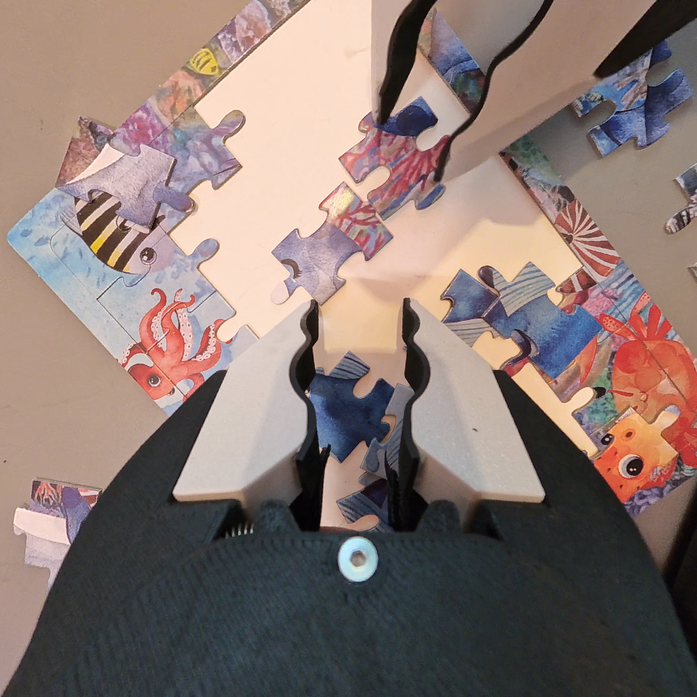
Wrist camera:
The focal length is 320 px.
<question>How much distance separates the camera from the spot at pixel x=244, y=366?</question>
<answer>about 9.6 cm</answer>
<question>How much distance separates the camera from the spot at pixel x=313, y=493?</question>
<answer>about 16.5 cm</answer>
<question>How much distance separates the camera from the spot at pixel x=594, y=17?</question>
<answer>about 6.7 cm</answer>
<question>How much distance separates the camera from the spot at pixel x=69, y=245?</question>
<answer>about 15.5 cm</answer>
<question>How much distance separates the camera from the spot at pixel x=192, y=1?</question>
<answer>about 13.8 cm</answer>
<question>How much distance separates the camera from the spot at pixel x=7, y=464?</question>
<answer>about 17.2 cm</answer>
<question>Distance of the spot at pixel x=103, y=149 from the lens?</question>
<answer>about 14.8 cm</answer>
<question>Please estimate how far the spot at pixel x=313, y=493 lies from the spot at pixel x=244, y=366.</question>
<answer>about 9.7 cm</answer>
